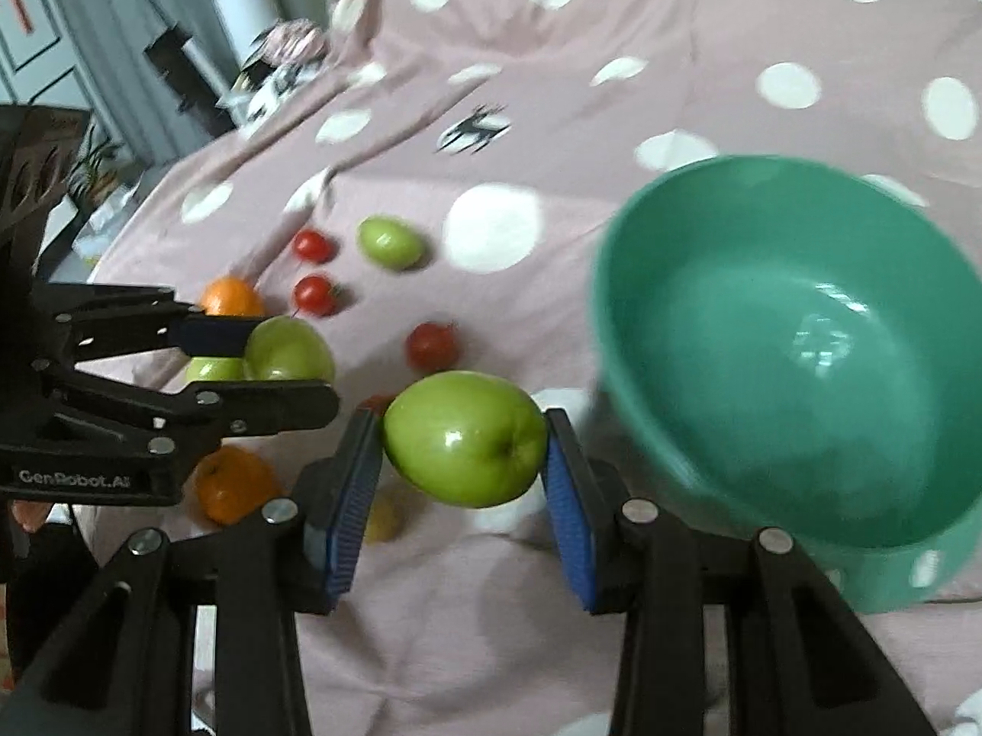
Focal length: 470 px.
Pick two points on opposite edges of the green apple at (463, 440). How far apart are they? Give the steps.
Real size ≈ 3.2 cm
Edge pixels: (453, 505), (475, 372)
Apparent size = √((475 − 453)² + (505 − 372)²) = 135 px
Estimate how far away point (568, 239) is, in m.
0.30
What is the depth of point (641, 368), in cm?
21.2
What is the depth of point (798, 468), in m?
0.17
